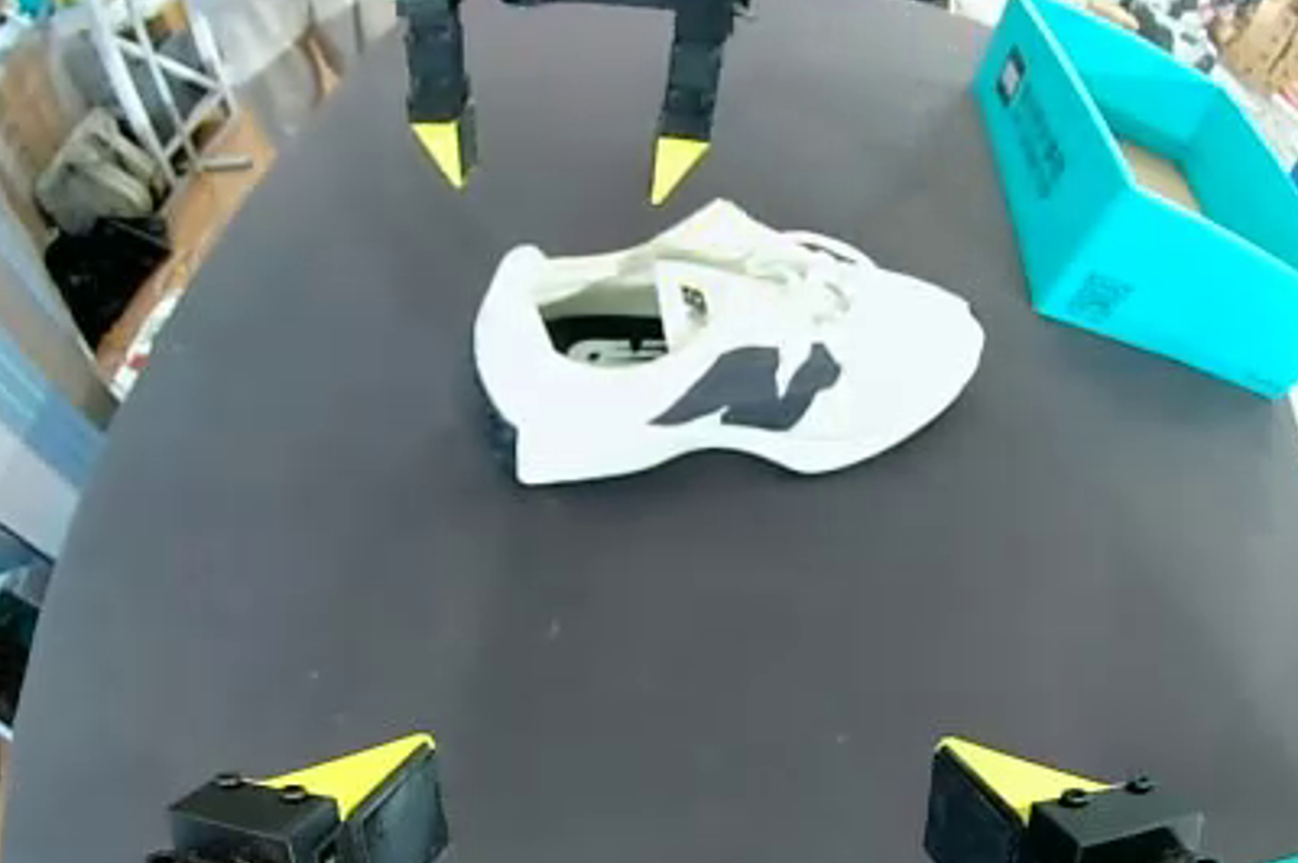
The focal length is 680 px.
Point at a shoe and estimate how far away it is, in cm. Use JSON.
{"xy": [725, 335], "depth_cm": 30.5}
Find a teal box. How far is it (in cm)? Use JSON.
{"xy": [1173, 238], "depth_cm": 35.4}
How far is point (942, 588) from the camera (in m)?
0.360
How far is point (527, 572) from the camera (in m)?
0.343
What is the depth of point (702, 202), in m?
0.468
